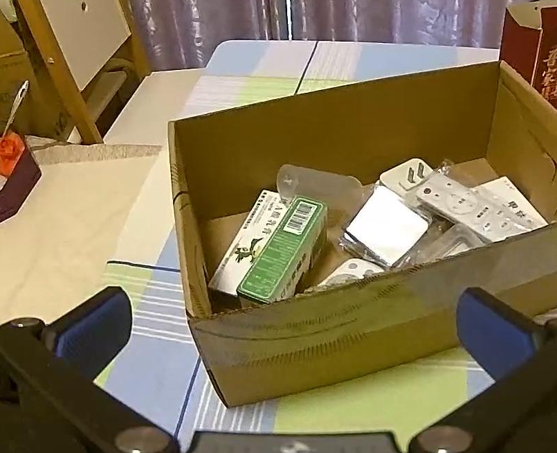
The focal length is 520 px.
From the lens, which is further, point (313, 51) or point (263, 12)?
point (263, 12)

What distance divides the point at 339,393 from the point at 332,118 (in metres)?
0.243

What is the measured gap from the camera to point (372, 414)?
1.199ft

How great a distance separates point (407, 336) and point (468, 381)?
0.072 meters

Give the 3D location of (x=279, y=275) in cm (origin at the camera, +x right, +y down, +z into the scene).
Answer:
(0.0, 3.8, 39.8)

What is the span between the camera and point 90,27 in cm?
112.8

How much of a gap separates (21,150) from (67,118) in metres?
0.180

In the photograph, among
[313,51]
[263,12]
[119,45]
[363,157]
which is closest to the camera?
[363,157]

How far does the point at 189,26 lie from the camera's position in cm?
164.7

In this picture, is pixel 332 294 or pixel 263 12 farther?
pixel 263 12

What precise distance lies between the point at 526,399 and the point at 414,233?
38.1 centimetres

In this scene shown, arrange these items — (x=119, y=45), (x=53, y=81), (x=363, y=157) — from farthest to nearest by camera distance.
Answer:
(x=119, y=45)
(x=53, y=81)
(x=363, y=157)

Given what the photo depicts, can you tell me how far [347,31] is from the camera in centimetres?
159.9

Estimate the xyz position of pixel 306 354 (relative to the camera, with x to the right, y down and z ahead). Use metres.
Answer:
(0.019, 0.087, 0.343)

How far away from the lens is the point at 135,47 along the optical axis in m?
1.363

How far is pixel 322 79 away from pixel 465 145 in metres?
0.243

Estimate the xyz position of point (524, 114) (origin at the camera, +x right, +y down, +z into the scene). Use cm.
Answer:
(23.2, -10.1, 43.9)

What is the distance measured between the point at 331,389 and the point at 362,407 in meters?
0.029

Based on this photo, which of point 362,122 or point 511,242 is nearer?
point 511,242

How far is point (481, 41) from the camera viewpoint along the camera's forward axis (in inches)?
59.45

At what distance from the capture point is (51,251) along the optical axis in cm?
87.4

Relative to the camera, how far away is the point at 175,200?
362 mm

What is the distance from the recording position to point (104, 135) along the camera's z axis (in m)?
1.340
